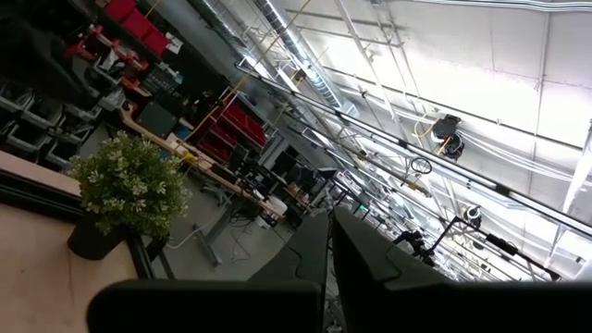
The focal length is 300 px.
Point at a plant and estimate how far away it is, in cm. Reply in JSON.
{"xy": [134, 192], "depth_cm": 43.9}
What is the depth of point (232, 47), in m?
4.767
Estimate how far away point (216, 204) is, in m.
4.348
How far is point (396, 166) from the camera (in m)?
4.945
